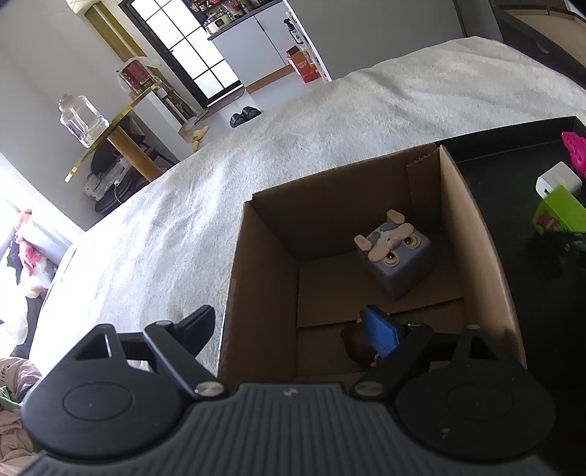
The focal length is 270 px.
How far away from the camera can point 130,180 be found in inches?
47.20

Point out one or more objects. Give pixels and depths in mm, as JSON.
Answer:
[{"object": "brown cardboard box", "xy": [472, 234], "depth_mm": 119}, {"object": "grey cube-shaped animal toy", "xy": [397, 256], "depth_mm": 168}]

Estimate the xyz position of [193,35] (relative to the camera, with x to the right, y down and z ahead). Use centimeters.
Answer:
(-99.2, -216.5, 210.0)

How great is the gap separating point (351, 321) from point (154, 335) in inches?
5.84

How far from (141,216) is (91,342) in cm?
60.8

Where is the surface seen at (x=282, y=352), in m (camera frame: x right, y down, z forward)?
(-0.004, 0.079, 0.186)

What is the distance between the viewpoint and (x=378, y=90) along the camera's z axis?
1.337ft

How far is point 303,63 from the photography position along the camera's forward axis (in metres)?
1.633

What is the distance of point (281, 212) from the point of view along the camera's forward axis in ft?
0.660

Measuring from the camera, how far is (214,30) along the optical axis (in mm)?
1796

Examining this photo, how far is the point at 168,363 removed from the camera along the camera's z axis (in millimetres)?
68

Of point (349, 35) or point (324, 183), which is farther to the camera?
point (349, 35)

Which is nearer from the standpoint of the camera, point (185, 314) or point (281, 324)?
point (281, 324)

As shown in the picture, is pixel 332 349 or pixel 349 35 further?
pixel 349 35

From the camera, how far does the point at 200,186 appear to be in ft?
1.714

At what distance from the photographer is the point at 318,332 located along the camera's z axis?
0.202 meters

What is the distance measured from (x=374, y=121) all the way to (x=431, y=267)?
0.268 metres

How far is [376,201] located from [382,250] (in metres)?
0.036
